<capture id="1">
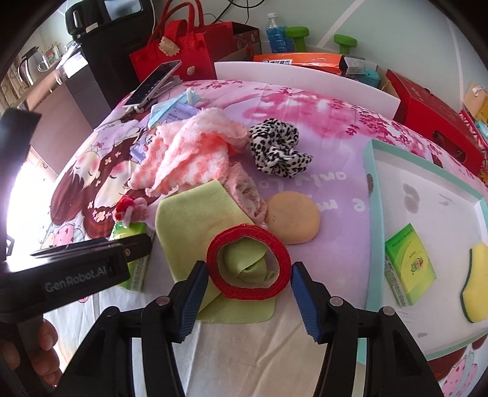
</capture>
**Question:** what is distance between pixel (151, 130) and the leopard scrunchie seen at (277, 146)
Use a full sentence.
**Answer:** The real-world distance between pixel (151, 130) and the leopard scrunchie seen at (277, 146) is approximately 184 mm.

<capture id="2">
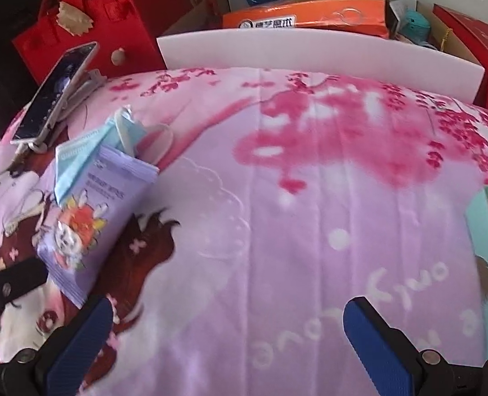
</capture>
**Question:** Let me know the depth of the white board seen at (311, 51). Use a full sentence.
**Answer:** From where the picture was taken, the white board seen at (311, 51) is about 276 mm away.

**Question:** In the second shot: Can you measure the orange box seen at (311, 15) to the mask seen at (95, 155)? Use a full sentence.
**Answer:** The orange box seen at (311, 15) and the mask seen at (95, 155) sit about 278 mm from each other.

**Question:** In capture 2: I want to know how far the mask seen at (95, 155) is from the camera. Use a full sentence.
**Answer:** The estimated depth of the mask seen at (95, 155) from the camera is 185 mm.

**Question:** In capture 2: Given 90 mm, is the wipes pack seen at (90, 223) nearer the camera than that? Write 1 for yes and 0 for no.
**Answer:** 0

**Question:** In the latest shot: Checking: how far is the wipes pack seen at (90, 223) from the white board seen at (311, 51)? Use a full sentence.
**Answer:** The estimated distance from the white board seen at (311, 51) to the wipes pack seen at (90, 223) is 278 mm.

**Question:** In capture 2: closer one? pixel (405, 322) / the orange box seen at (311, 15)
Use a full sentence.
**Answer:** Between pixel (405, 322) and the orange box seen at (311, 15), the one that comes first in depth is pixel (405, 322).

